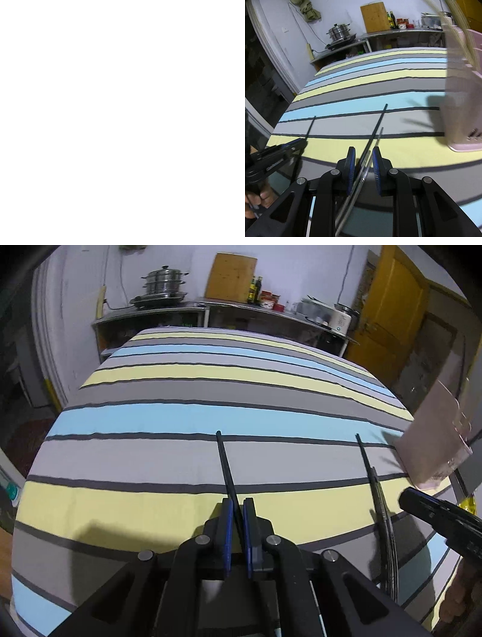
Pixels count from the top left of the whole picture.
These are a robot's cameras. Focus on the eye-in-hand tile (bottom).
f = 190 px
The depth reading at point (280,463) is 16 centimeters.
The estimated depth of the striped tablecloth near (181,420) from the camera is 17 centimeters.
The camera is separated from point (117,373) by 21 centimeters.
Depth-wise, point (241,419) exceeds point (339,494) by 4 centimeters.
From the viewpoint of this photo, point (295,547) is 7 centimeters away.
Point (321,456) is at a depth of 18 centimeters.
